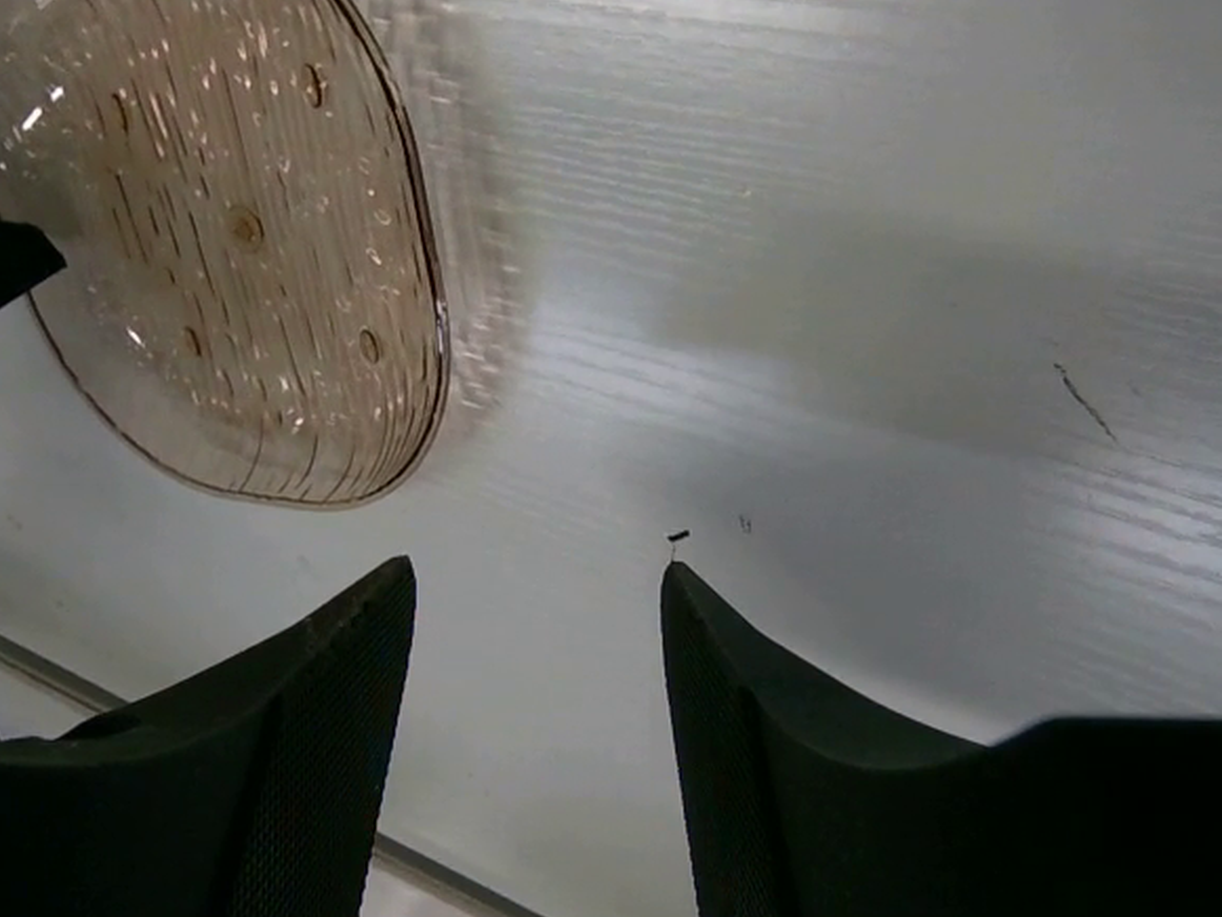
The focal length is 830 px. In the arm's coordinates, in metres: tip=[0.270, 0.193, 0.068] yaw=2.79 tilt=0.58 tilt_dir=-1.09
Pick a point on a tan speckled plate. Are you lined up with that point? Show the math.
Tan speckled plate: at (215, 226)
Spot straight below the gripper: (647, 451)
Gap right in the image ≈ -0.122 m
Gap up in the image ≈ 0.042 m
Image right, in the arm's axes = (cos(yaw), sin(yaw)) = (cos(2.79), sin(2.79)) = (-0.939, 0.344)
Image up, in the arm's axes = (-sin(yaw), cos(yaw)) = (-0.344, -0.939)
Move = gap right * image right + gap up * image up = -0.122 * (-0.939, 0.344) + 0.042 * (-0.344, -0.939) = (0.100, -0.081) m
New position = tip + move = (0.270, 0.193) + (0.100, -0.081) = (0.370, 0.112) m
Distance to move = sqrt(0.100^2 + (-0.081)^2) = 0.129 m
Lined up (within 0.02 m)? 0.129 >= 0.02, so no
